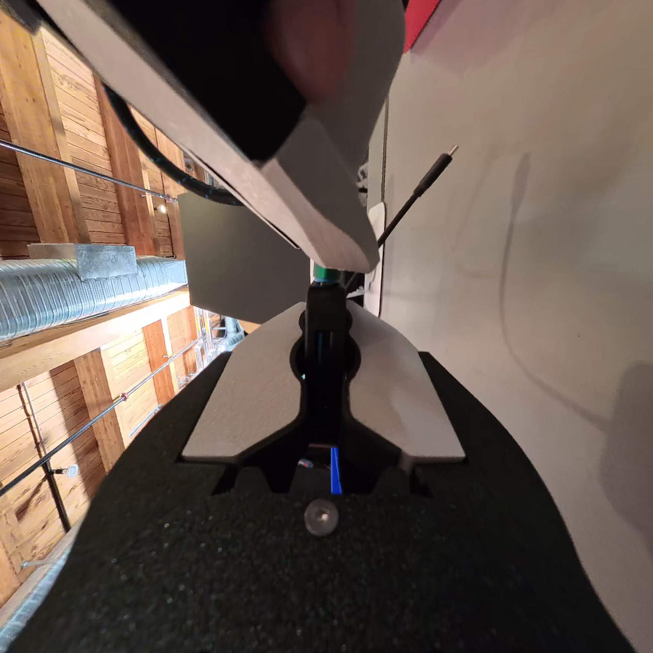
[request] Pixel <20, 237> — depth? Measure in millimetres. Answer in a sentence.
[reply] Seen from the camera, pixel <20, 237> lies at a depth of 2468mm.
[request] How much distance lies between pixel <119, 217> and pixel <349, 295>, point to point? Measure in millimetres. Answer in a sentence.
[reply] The distance from pixel <119, 217> to pixel <349, 295> is 4462mm.
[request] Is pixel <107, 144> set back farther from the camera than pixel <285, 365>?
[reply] Yes
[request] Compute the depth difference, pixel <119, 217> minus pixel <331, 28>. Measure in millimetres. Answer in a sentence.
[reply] How much farther pixel <119, 217> is than pixel <331, 28> from the camera: 3679mm.
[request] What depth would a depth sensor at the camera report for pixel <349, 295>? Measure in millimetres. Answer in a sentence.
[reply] Pixel <349, 295> appears at a camera distance of 617mm.
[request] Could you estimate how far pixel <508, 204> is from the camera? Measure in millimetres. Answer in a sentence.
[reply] Along the camera's viewing axis, pixel <508, 204> is 181mm out.
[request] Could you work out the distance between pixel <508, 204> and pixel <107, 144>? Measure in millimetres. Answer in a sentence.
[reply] Pixel <508, 204> and pixel <107, 144> are 4978mm apart.
